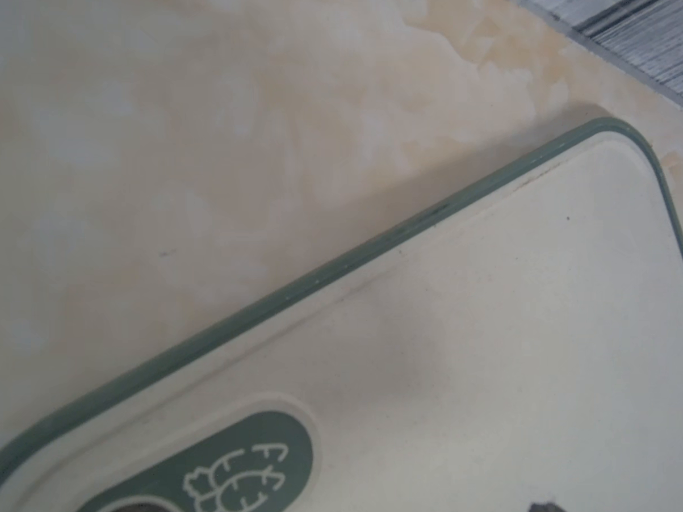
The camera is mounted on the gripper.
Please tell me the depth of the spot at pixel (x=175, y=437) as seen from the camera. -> 0.098 meters.
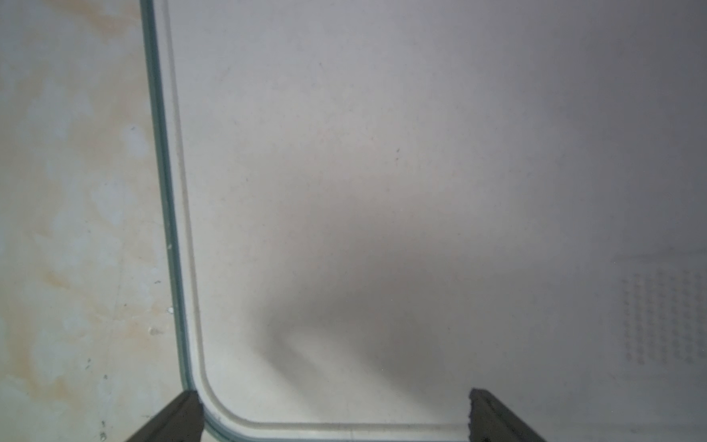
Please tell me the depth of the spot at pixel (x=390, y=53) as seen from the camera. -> 0.117 meters.
